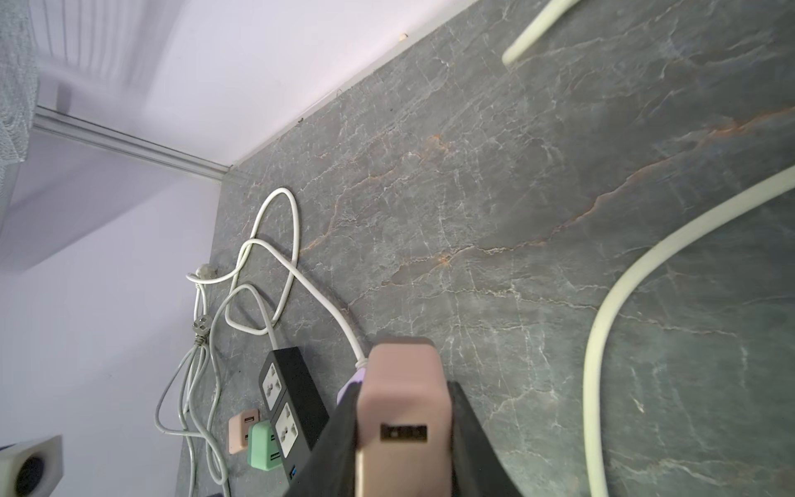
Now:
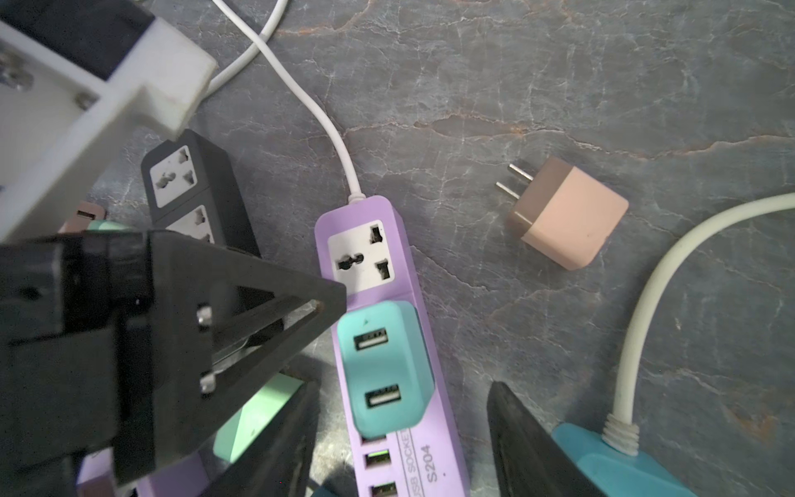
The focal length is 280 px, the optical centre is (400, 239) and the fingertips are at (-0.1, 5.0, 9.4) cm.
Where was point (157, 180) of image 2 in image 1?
[266, 391]
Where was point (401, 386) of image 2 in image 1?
out of view
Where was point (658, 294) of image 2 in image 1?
[595, 377]
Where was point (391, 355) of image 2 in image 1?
out of view
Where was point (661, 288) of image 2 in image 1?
[596, 370]
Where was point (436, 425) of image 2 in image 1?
out of view
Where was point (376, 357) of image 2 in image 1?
out of view
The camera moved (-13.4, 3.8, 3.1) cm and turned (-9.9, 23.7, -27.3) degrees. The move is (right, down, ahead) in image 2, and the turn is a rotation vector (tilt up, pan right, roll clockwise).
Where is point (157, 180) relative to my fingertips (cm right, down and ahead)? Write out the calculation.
In image 1: (266, 391)
Lens distortion: small
Corrected for the turn = (266, 391) rotated by (9.9, -23.7, 27.3) degrees = (23, 248)
Parallax in x = 23 − 157 = -134 px
Pixels from centre = 23 − 400 = -377 px
Depth = (focal length × move right − pixels from centre × move ahead) / parallax = (280 × (-13.4) − (-377) × 3.1) / (-134) = (-3752 − (-1168.7)) / (-134) = -2583.3 / (-134) = 19.3 cm
Right of the camera ≈ -16.9 cm
Down from the camera ≈ -3.8 cm
From the fingertips = (right, down, depth) − fingertips = (-16.9, -3.8, 19.3) − (-0.1, 5.0, 9.4) = (-16.8, -8.8, 9.9) cm
Between the fingers? no
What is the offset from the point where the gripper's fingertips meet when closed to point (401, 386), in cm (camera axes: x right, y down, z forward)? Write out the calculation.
In image 1: out of view, so can't triangulate
Estimated depth ≈ 9.6 cm
Right of the camera ≈ 0.0 cm
Down from the camera ≈ 4.7 cm
From the fingertips = (right, down, depth) − fingertips = (0.0, 4.7, 9.6) − (-0.1, 5.0, 9.4) = (0.1, -0.3, 0.2) cm
Between the fingers? yes
